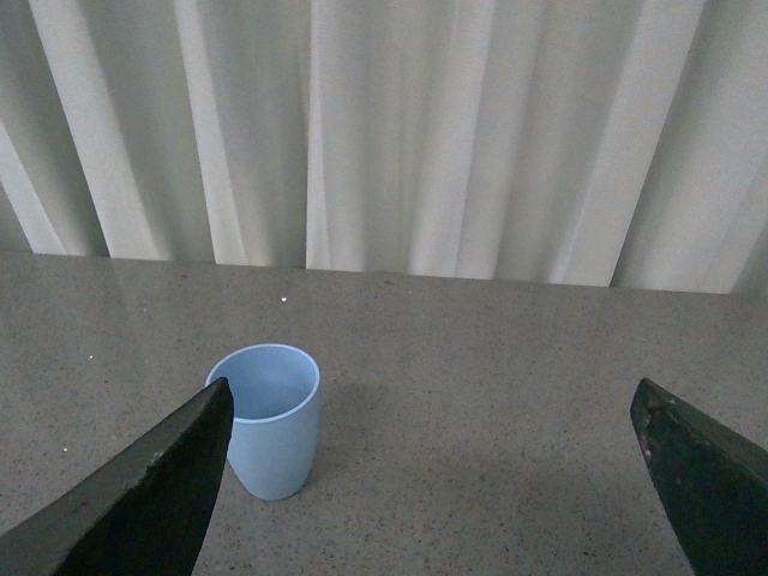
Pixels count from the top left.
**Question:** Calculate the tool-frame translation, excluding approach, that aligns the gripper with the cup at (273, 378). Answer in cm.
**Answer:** 10 centimeters left and 18 centimeters down

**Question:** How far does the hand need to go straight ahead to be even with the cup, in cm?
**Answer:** 22 centimeters

